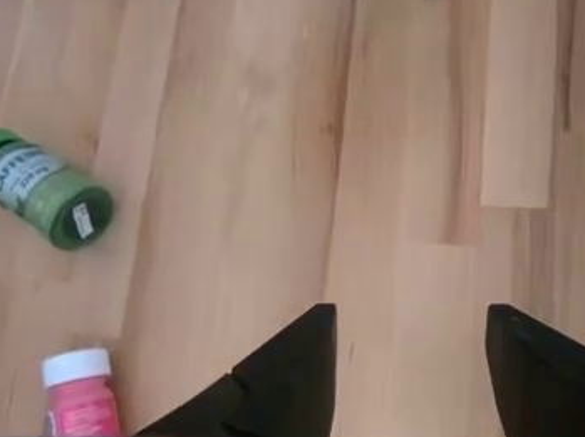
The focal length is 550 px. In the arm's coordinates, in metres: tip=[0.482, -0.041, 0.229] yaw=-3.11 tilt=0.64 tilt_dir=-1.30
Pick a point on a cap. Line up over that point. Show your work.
Cap: pixel (81, 364)
Going straight down, the gripper lands at: (450, 358)
Offset right in the image ~ -0.222 m
Offset up in the image ~ -0.003 m
Image right, in the arm's axes = (cos(yaw), sin(yaw)) = (cos(-3.11), sin(-3.11)) = (-1.000, -0.032)
Image up, in the arm's axes = (-sin(yaw), cos(yaw)) = (0.032, -1.000)
Move = offset right * image right + offset up * image up = -0.222 * (-1.000, -0.032) + (-0.003) * (0.032, -1.000) = (0.222, 0.010) m
Goal = tip + move = (0.482, -0.041) + (0.222, 0.010) = (0.704, -0.031) m
Distance to move = sqrt(0.222**2 + 0.010**2) = 0.222 m
Lined up to begin with (within 0.02 m)? 0.222 >= 0.02, so no
